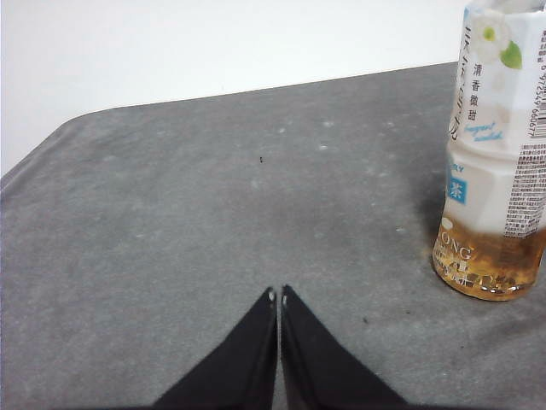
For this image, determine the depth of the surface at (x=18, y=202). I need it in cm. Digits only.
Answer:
43.8
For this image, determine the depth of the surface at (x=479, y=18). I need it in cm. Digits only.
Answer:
17.5
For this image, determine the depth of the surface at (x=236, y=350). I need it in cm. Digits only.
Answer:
8.4
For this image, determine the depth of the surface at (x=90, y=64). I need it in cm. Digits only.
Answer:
63.9
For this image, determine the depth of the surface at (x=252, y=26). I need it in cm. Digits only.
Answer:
61.0
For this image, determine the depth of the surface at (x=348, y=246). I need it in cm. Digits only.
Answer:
30.6
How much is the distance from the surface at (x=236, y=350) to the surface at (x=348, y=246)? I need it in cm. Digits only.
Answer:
23.1
